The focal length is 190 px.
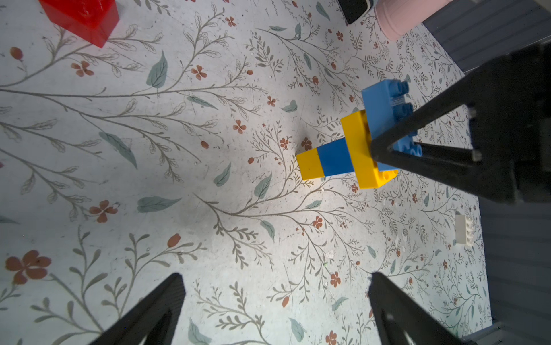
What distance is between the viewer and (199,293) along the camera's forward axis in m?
0.170

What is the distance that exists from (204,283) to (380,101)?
0.198m

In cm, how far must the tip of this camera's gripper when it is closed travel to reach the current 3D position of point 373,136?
11.2

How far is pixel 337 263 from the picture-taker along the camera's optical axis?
0.257 m

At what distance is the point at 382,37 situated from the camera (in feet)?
1.297

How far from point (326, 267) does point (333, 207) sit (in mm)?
73

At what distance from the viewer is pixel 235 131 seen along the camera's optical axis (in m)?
0.206

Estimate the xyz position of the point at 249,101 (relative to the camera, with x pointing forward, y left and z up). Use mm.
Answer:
(219, 29, 76)

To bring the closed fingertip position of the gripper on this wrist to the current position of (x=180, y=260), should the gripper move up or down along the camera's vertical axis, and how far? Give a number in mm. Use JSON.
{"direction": "down", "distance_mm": 20}

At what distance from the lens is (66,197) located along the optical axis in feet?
0.444

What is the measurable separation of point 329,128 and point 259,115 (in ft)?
0.369

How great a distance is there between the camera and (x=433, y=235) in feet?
1.317

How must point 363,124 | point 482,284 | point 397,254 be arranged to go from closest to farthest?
point 363,124
point 397,254
point 482,284

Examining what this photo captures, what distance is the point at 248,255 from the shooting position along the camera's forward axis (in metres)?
0.197

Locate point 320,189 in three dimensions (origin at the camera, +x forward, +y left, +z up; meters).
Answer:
(0.257, -0.061, -0.021)

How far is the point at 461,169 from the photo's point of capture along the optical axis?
10.0 centimetres

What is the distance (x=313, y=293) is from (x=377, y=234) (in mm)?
147

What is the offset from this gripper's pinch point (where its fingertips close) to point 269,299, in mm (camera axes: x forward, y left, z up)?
(106, 6, -74)

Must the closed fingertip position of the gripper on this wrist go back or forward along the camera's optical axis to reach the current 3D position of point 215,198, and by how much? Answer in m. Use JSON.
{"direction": "forward", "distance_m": 0.092}

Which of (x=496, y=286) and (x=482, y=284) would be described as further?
(x=496, y=286)

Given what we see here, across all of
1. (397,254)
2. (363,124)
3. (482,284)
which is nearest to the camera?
(363,124)

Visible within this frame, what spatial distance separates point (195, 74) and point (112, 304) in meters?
0.193

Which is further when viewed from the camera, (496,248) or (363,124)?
(496,248)

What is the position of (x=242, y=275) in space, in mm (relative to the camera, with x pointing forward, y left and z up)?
(191, 32, -95)

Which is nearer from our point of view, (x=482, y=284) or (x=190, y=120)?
(x=190, y=120)

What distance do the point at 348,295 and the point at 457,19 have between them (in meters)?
0.743

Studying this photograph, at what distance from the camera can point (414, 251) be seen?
356 mm
